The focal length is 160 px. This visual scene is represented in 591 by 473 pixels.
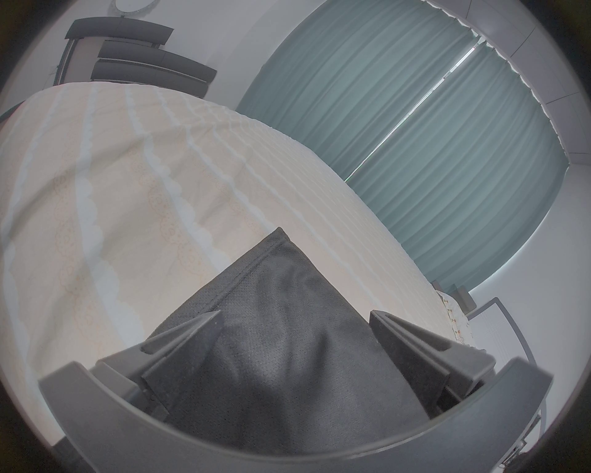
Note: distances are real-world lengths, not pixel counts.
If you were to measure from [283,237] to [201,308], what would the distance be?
0.373 ft

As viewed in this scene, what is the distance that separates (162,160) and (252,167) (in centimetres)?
14.8

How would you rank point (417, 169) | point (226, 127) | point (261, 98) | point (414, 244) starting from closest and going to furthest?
1. point (226, 127)
2. point (417, 169)
3. point (414, 244)
4. point (261, 98)

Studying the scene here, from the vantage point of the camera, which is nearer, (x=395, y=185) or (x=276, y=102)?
(x=395, y=185)

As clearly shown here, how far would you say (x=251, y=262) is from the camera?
0.134 m

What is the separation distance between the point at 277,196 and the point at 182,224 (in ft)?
0.510

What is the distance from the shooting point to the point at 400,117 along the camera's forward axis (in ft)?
3.164

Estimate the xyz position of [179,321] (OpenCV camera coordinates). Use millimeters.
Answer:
(-67, 48, 73)

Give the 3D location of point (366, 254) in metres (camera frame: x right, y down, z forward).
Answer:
(0.159, 0.038, 0.335)

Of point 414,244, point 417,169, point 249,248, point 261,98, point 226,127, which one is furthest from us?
point 261,98

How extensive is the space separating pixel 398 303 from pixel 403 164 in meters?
1.280

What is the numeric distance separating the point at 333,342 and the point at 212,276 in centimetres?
11.7

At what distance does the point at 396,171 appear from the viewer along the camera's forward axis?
3.705ft

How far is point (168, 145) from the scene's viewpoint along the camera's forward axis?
6.09 inches

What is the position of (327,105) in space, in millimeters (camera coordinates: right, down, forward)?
(305, -1207, 1186)

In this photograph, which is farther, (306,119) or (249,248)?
(306,119)

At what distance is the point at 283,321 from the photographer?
0.373ft

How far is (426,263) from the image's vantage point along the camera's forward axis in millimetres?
1231

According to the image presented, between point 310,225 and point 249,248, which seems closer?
point 249,248

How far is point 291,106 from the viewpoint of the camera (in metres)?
1.335

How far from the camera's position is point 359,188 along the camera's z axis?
1.317m

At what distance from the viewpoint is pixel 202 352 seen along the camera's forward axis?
64 millimetres

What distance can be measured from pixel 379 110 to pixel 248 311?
162.5cm
